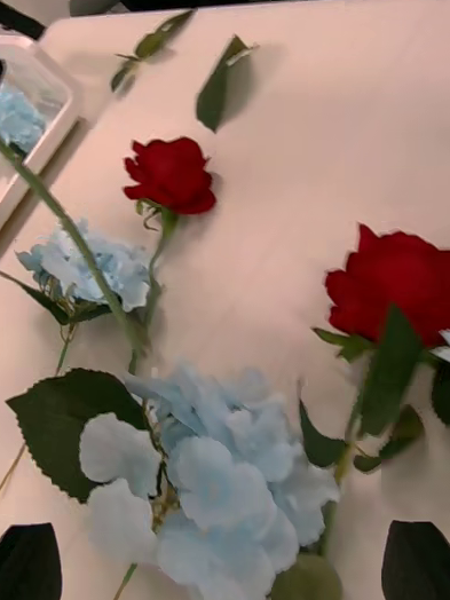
Quick one: depth of the point at (304,2)? -> The depth is 19.5 inches.
How far do you reckon the point at (309,530) is from the point at (38,378)? -> Estimated: 13.7 inches.
Which one is more distant from the lens: the point at (427,208) or the point at (309,530)? -> The point at (427,208) is deeper.
Figure out whether the point at (200,154) or the point at (65,9) is nearer the camera. -> The point at (200,154), it seems.
Who is nearer to the camera, the point at (350,376) or the point at (38,378)? -> The point at (350,376), I think.
